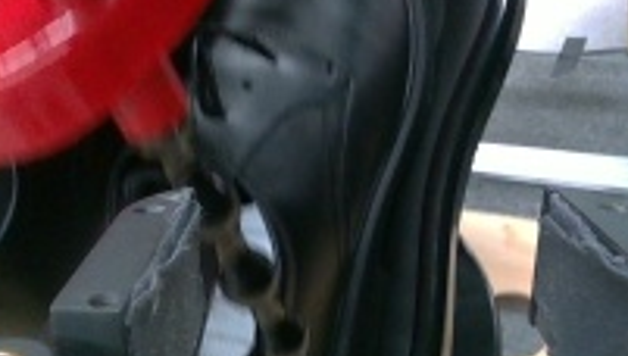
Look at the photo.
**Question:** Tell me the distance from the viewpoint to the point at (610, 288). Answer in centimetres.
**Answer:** 8.0

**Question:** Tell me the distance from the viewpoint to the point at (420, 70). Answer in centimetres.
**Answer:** 26.4

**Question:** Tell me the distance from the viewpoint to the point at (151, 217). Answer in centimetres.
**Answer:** 9.5

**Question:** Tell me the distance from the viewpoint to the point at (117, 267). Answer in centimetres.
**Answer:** 8.1

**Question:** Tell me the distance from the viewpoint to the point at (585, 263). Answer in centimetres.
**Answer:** 8.5

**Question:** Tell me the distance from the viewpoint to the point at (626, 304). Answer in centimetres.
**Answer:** 7.7

